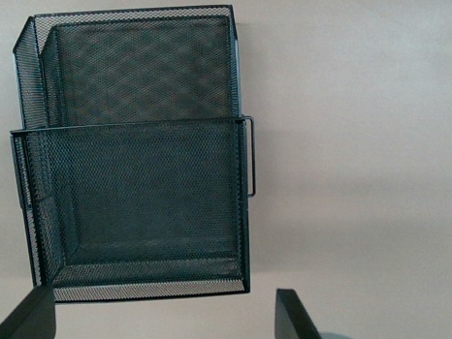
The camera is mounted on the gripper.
How far are the pincers' tips from the black basket at (131, 144)? about 39 centimetres
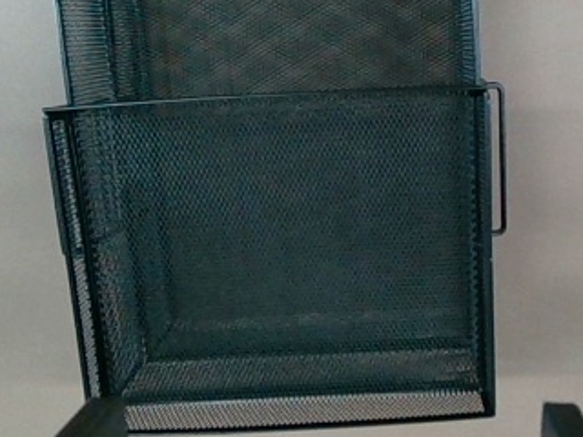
How far are the pincers' tips from the black basket at (270, 159)? about 39 centimetres
